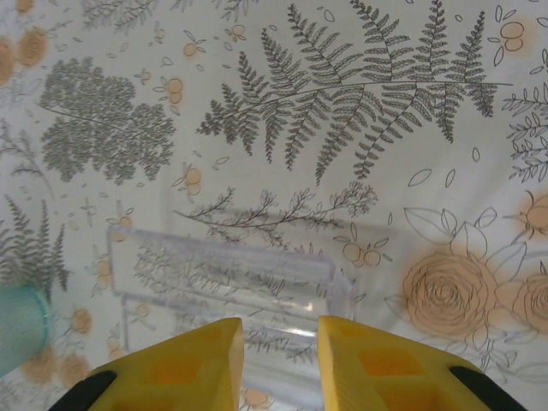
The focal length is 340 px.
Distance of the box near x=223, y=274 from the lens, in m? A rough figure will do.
Roughly 0.20 m

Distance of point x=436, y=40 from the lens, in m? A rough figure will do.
Roughly 0.16 m

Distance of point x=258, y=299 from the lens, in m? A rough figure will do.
Roughly 0.19 m

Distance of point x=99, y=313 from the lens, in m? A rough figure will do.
Roughly 0.23 m

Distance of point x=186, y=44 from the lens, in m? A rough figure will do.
Roughly 0.21 m

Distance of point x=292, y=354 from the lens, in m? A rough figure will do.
Roughly 0.18 m

